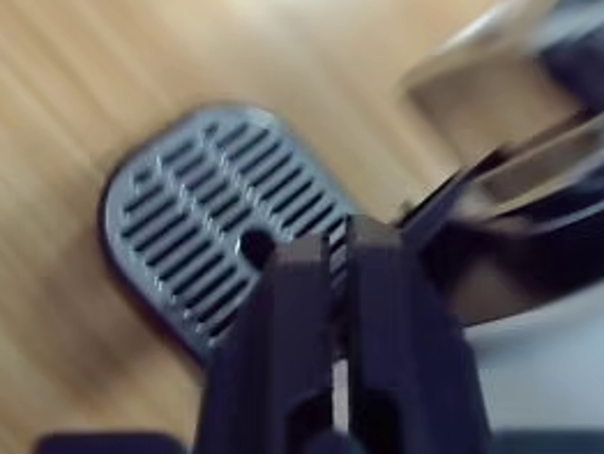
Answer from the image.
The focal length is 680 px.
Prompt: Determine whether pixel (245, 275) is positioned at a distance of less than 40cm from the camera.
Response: yes

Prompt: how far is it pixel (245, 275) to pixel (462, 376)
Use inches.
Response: 6.9in

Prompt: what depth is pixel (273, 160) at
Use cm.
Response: 26.2cm

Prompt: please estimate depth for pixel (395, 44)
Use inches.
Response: 12.9in

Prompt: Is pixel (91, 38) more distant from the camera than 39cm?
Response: no

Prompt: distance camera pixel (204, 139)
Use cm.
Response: 25.3cm

